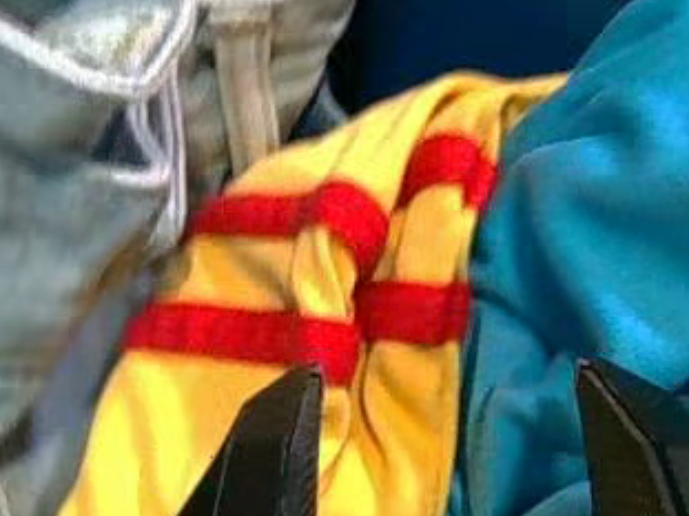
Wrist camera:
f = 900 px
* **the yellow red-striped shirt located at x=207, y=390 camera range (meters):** 0.178
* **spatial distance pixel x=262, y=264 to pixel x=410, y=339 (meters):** 0.038
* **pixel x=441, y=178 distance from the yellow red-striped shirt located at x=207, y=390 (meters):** 0.066
